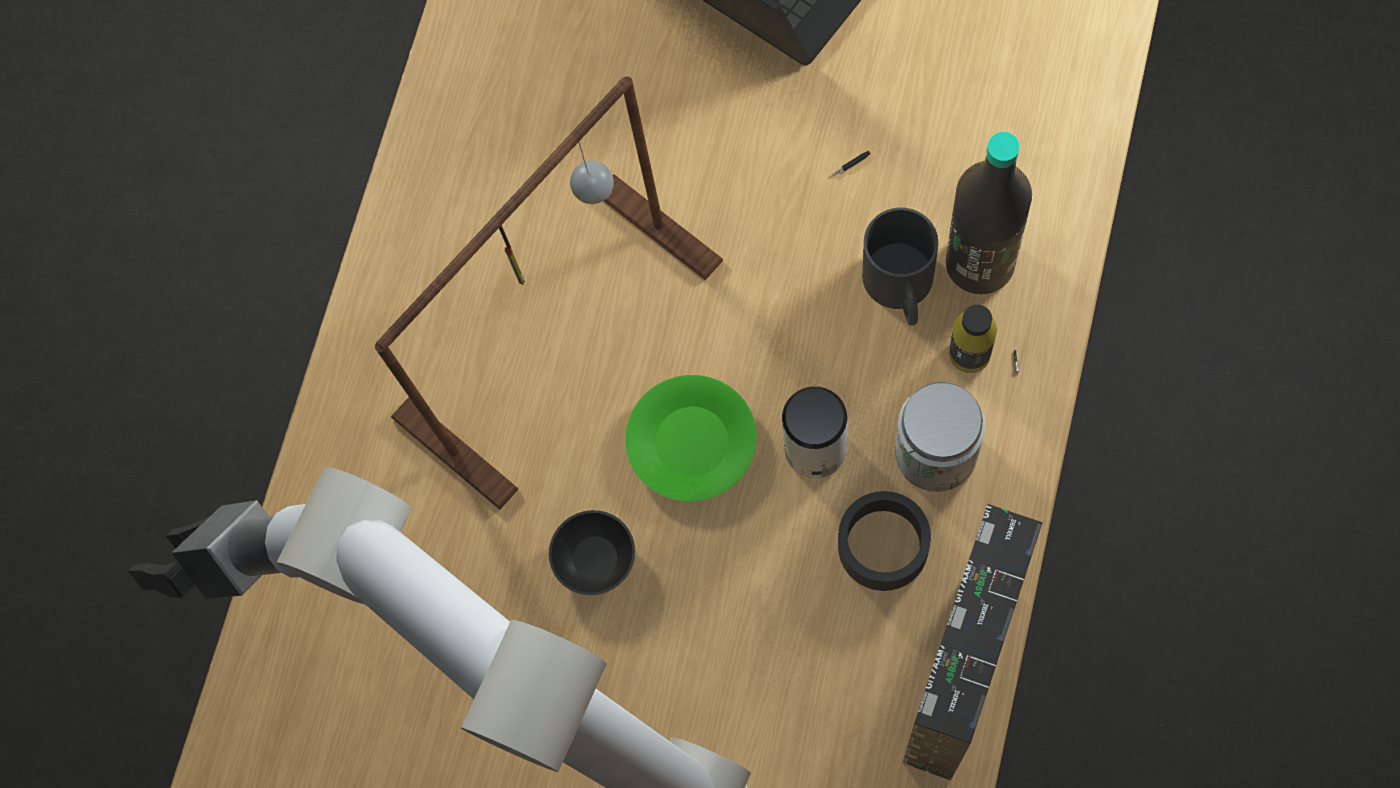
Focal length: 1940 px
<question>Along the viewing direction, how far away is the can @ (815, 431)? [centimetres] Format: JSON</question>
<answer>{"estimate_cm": 194}</answer>
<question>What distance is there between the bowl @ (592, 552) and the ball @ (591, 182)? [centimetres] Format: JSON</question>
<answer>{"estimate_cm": 41}</answer>
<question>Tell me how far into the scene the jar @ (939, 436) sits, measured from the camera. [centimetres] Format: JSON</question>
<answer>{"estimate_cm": 193}</answer>
